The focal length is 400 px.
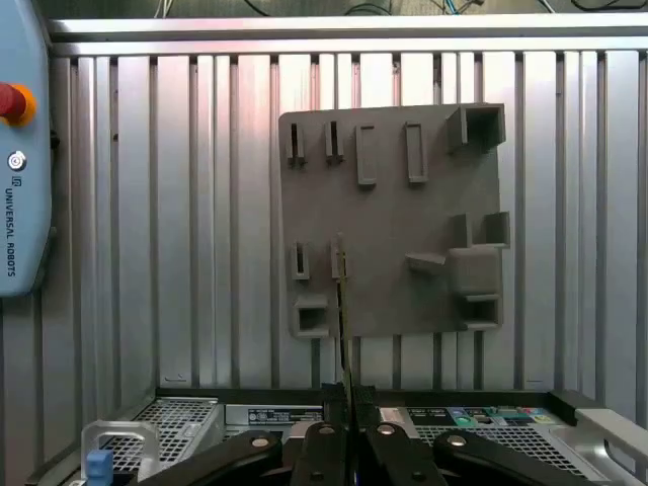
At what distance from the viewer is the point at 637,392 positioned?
38.7 cm

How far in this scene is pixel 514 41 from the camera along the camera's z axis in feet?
1.263

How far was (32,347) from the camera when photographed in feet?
1.293

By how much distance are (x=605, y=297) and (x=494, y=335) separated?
115mm

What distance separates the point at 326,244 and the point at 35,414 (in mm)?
334

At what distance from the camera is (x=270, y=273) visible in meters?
0.392

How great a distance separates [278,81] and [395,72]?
0.116m

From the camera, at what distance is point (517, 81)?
0.390 meters

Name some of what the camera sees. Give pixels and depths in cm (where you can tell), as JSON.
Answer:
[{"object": "holder block", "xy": [395, 224], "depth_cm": 38.2}, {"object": "teach pendant", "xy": [19, 151], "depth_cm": 35.5}, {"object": "ram", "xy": [341, 304]}]

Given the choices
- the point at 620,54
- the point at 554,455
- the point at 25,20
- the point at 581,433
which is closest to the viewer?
the point at 554,455

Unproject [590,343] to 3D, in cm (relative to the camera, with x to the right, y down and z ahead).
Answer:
(26.2, 9.2, 38.7)

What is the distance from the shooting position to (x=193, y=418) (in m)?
0.345

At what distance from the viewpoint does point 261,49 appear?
0.390 metres

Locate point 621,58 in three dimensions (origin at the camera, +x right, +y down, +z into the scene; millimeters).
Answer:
(289, -185, 384)

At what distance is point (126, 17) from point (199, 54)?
1.105 meters

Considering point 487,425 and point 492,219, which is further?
point 492,219

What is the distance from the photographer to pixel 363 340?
15.39 inches

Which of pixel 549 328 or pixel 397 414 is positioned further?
pixel 549 328
